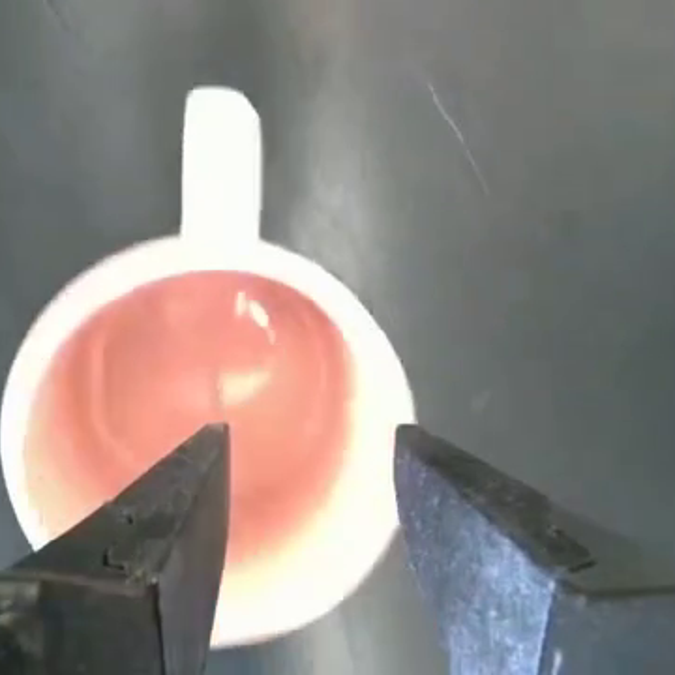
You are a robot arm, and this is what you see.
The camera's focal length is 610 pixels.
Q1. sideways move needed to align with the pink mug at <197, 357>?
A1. Left 33 millimetres.

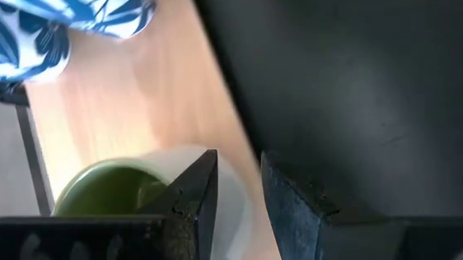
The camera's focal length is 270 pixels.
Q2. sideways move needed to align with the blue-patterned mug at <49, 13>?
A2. Left 114 millimetres.

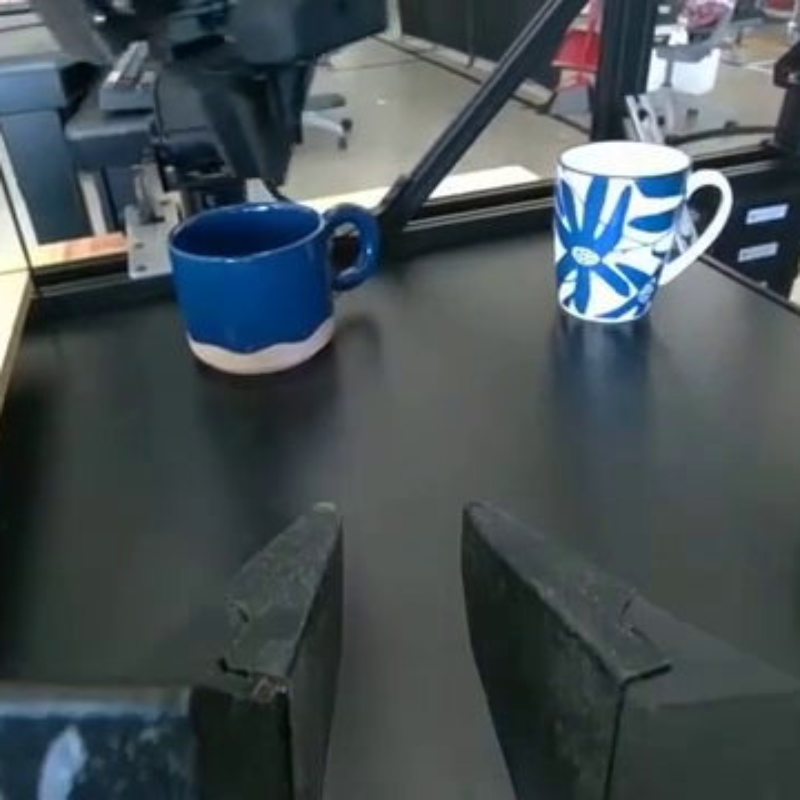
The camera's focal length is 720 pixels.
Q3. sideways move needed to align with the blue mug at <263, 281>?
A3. Left 57 millimetres.

